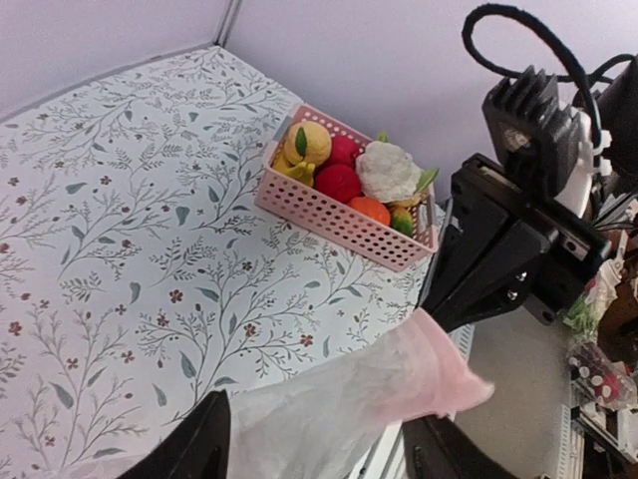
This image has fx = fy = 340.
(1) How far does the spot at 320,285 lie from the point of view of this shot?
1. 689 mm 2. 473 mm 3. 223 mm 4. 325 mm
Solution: 2
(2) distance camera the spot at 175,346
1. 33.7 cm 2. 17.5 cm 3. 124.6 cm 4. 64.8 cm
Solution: 1
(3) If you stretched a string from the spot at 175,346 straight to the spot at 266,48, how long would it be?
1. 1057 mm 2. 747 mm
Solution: 2
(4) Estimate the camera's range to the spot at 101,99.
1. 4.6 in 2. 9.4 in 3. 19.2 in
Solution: 3
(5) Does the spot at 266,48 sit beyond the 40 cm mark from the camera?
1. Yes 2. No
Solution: 1
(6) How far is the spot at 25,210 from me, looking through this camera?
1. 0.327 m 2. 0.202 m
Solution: 1
